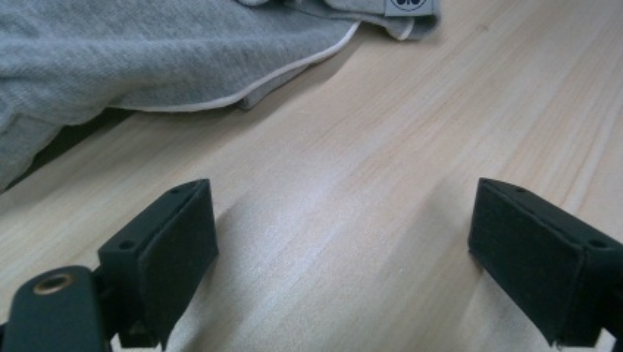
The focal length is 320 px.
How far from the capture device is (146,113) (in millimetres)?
128

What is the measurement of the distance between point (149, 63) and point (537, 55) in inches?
6.40

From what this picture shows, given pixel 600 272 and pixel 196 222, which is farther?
pixel 196 222

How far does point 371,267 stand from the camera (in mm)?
100

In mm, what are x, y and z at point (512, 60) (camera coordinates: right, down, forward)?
(91, -53, 144)

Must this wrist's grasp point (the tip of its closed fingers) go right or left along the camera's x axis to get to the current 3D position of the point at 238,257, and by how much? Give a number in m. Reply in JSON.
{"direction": "left", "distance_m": 0.033}

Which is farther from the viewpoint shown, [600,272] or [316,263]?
[316,263]

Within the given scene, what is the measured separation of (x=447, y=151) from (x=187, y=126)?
0.101 m

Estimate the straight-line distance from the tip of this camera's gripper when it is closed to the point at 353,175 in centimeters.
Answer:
1.0

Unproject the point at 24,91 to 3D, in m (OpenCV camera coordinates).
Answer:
(-0.079, -0.023, 0.087)

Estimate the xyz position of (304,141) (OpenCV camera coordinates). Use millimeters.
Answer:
(-3, -13, 122)

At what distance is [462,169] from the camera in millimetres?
117

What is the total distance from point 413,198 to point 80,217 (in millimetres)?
114

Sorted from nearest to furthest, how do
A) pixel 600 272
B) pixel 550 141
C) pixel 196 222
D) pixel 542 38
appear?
pixel 600 272 < pixel 196 222 < pixel 550 141 < pixel 542 38

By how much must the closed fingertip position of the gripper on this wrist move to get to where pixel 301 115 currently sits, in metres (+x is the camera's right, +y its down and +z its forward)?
(-0.014, -0.032, 0.015)

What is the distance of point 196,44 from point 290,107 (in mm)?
42

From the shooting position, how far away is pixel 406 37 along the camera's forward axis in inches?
5.68

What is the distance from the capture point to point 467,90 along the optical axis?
0.135m

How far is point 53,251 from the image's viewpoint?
0.102 meters

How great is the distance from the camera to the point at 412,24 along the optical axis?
5.51 inches

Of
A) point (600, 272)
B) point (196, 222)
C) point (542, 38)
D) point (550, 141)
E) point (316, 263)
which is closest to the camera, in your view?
point (600, 272)

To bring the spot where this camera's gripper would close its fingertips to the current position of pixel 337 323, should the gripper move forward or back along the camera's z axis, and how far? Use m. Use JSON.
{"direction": "back", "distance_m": 0.021}

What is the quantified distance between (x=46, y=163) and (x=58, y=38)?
49 mm

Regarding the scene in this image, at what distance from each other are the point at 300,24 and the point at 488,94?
84 millimetres

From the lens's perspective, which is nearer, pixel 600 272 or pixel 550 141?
pixel 600 272

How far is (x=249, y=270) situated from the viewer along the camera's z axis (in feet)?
0.327

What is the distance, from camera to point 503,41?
0.150 meters
